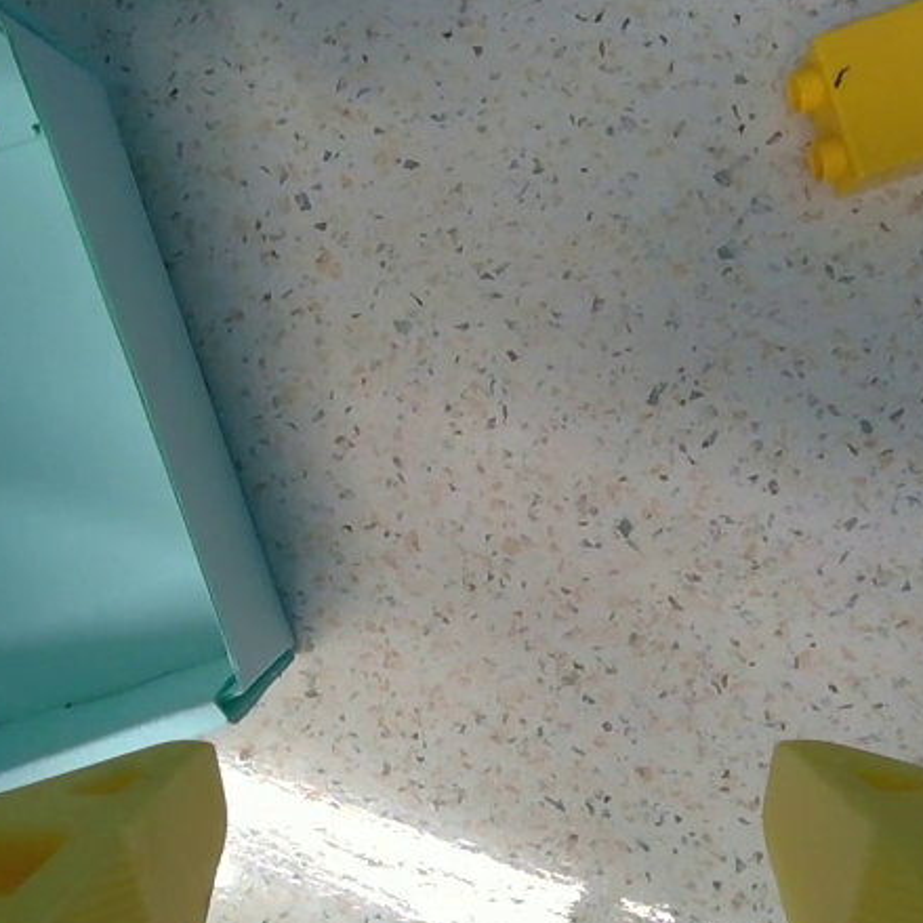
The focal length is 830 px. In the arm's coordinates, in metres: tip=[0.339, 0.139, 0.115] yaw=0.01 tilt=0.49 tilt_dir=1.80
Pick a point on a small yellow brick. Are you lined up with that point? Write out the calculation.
Small yellow brick: at (917, 80)
Going straight down, the gripper lands at: (540, 627)
Gap right in the picture ≈ 0.080 m
Gap up in the picture ≈ 0.117 m
Picture right, in the arm's axes = (cos(yaw), sin(yaw)) = (cos(0.01), sin(0.01)) = (1.000, 0.010)
Picture up, in the arm's axes = (-sin(yaw), cos(yaw)) = (-0.010, 1.000)
Move = gap right × picture right + gap up × picture up = 0.080 × (1.000, 0.010) + 0.117 × (-0.010, 1.000) = (0.079, 0.118) m
New position = tip + move = (0.339, 0.139) + (0.079, 0.118) = (0.418, 0.257) m
Distance to move = √(0.079² + 0.118²) = 0.142 m
Lined up (within 0.02 m)? 0.142 ≥ 0.02, so no
